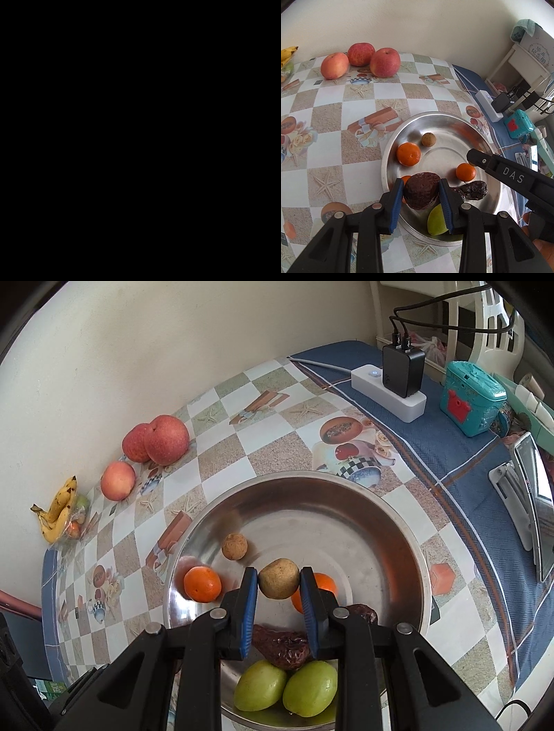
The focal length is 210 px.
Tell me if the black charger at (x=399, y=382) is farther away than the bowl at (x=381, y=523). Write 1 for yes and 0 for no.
1
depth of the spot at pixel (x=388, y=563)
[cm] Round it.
Close to 16 cm.
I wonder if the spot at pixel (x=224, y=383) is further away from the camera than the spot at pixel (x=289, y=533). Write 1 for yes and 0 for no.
1
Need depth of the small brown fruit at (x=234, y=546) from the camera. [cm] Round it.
Close to 19 cm.
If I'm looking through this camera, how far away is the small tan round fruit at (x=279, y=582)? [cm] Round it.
The depth is 11 cm.
